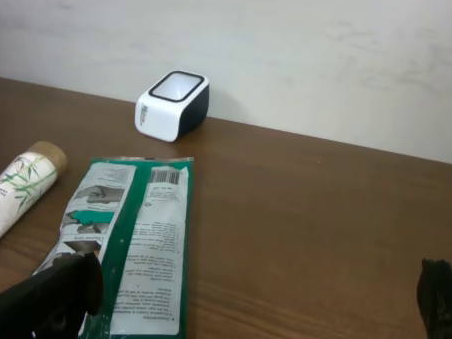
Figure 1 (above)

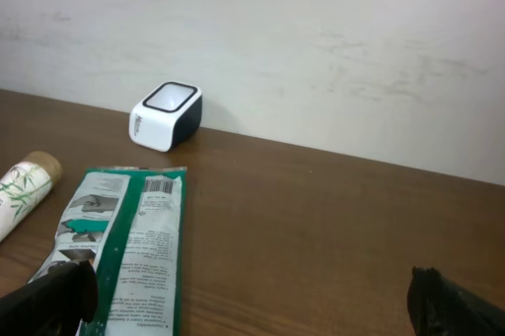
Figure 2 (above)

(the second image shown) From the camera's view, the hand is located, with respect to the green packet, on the right.
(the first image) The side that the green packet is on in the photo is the left.
